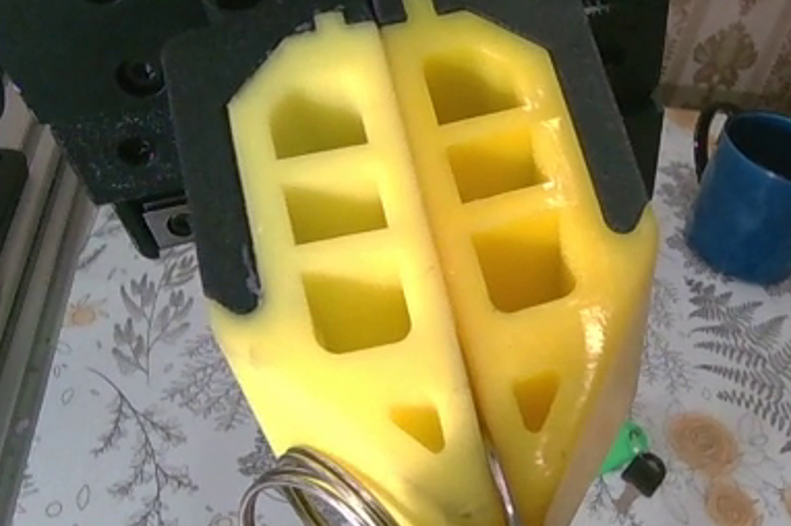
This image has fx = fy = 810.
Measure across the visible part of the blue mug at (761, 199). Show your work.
Actual size ≈ 11.7 cm
Edge pixels: (739, 279), (786, 115)
Apparent size = √((786 − 739)² + (279 − 115)²) = 171 px
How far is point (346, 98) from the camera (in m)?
0.10
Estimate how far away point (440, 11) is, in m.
0.10
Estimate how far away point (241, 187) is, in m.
0.09
